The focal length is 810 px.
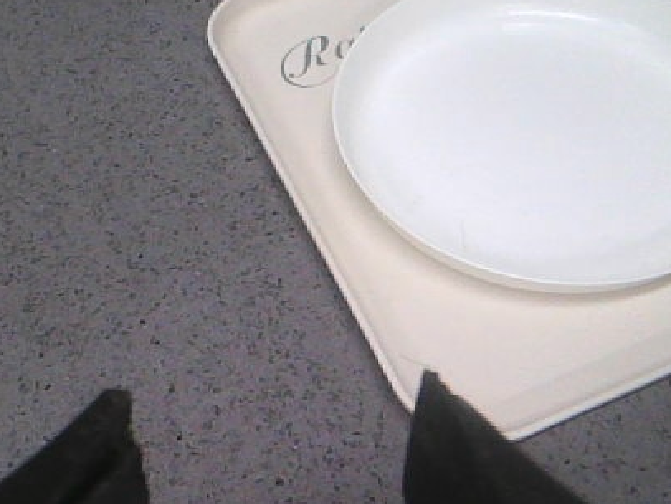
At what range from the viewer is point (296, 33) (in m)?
0.41

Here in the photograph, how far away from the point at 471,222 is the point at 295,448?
0.12 metres

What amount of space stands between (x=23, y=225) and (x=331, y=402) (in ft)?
0.52

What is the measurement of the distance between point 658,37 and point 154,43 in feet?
0.80

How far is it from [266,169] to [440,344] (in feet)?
0.38

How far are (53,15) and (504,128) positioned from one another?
0.799 ft

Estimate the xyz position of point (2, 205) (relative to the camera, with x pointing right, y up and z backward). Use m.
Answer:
(-0.148, 0.021, -0.354)

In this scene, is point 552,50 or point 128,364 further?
point 552,50

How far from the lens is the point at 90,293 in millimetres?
326

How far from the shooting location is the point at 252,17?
0.42m

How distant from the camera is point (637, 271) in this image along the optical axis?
0.32 meters

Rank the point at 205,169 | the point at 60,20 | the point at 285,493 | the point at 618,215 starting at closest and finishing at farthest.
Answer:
the point at 285,493
the point at 618,215
the point at 205,169
the point at 60,20

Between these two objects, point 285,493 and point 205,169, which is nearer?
point 285,493

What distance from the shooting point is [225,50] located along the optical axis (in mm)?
401

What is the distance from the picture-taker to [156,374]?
305 mm

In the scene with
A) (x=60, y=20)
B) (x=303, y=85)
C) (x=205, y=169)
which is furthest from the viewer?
(x=60, y=20)

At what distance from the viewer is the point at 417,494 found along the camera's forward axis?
12.0 cm

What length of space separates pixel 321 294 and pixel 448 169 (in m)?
0.08

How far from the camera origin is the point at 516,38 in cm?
40.2

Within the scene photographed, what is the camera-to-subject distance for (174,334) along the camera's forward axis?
1.033ft

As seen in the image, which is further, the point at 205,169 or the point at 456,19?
the point at 456,19

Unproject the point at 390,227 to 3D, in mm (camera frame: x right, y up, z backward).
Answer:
(23, 10, -343)

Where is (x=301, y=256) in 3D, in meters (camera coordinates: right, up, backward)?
(-0.014, -0.002, -0.336)
